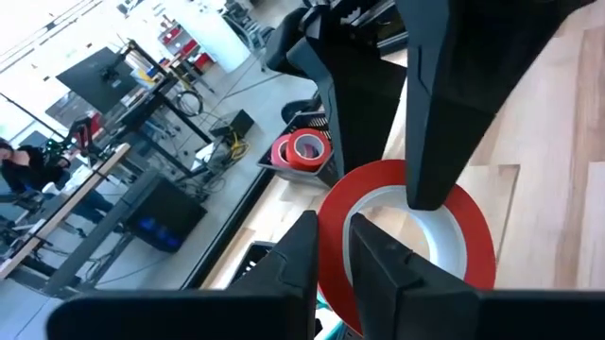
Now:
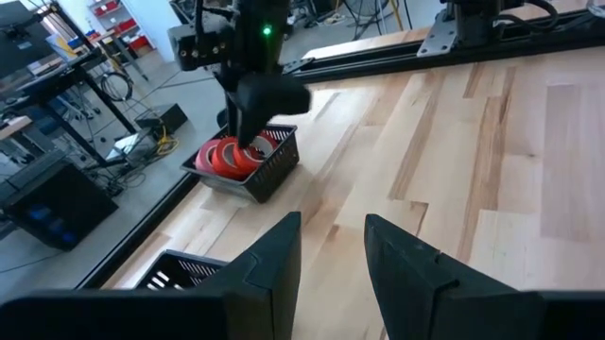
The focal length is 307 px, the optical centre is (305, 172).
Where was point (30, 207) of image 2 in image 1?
[141, 219]
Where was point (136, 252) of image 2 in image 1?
[229, 247]
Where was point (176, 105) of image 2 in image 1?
[242, 110]
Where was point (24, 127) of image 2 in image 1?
[126, 153]
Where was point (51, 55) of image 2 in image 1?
[136, 87]
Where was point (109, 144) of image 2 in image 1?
[191, 156]
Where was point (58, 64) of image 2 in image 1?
[142, 94]
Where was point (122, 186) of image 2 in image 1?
[207, 192]
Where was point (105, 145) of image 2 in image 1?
[188, 158]
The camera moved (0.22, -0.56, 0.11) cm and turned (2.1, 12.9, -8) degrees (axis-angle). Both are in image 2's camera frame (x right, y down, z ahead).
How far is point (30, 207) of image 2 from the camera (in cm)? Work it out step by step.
Match in image 1: (141, 219)
Lens distortion: small
Without the rotation = (141, 219) rotated by (-2.1, -12.9, 8) degrees = (30, 207)
Disparity in x = 30 − 30 = 0 px, too small to triangulate
Depth by eye ≈ 214.4 cm
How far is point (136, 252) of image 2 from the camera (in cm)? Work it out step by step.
Match in image 1: (229, 247)
Lens distortion: small
Without the rotation = (229, 247) rotated by (-2.1, -12.9, 8) degrees = (137, 249)
Disparity in y = 249 − 252 = -3 px, too small to triangulate
Depth by eye ≈ 42.2 cm
